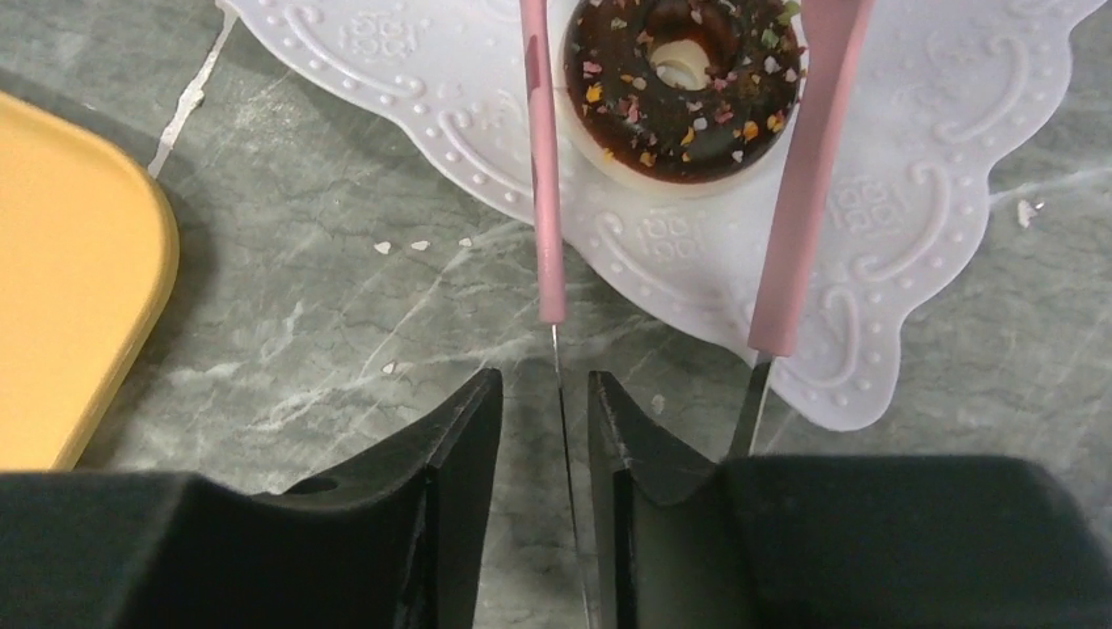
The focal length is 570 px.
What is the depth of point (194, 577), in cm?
3.6
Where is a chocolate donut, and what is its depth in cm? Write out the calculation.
Pixel: (689, 134)
Edges: (568, 92), (797, 92)
Size in the image = 797 - 568 = 229 px
Real size ≈ 6.1 cm
Distance = focal length * real size / size in the image = 570 * 6.1 / 229 = 15.2 cm
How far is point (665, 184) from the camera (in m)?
0.155
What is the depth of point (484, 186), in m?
0.151
